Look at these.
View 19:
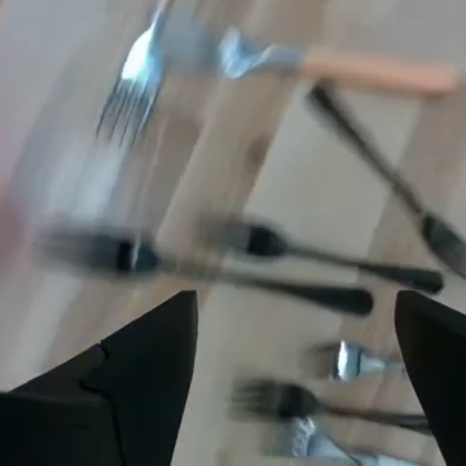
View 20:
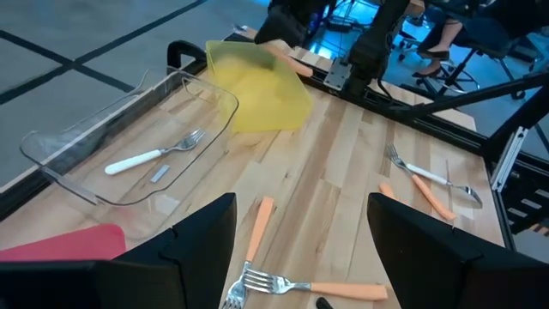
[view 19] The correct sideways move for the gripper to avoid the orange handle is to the left.
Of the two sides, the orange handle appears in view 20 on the right.
